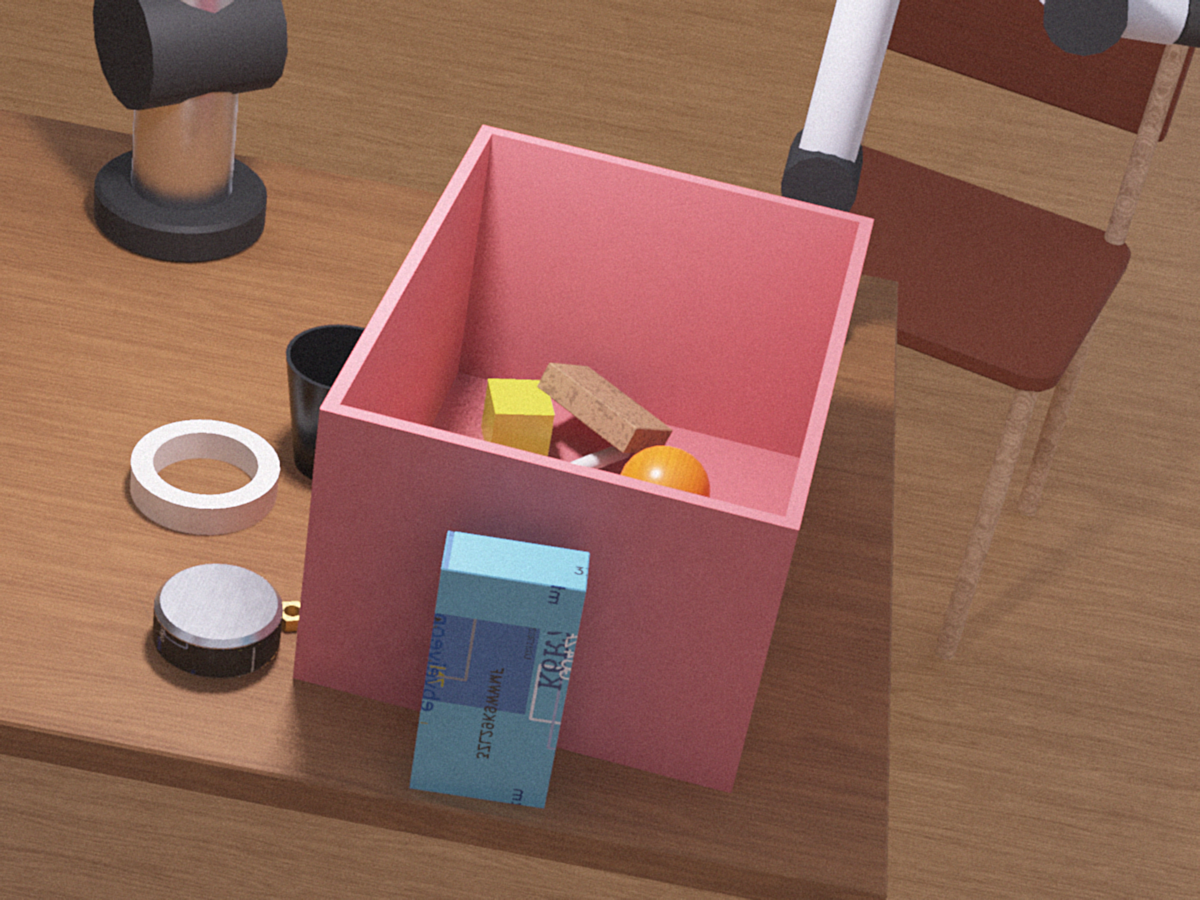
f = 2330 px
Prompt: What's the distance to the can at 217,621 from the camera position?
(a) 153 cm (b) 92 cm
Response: a

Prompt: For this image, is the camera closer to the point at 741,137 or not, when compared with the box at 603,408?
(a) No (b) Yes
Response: a

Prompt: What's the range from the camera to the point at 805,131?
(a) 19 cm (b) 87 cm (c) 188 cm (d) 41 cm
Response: c

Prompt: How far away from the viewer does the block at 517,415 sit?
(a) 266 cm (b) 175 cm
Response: b

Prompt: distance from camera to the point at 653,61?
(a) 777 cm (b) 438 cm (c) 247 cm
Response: b

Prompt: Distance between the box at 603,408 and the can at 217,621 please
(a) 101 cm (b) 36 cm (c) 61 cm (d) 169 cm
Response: b

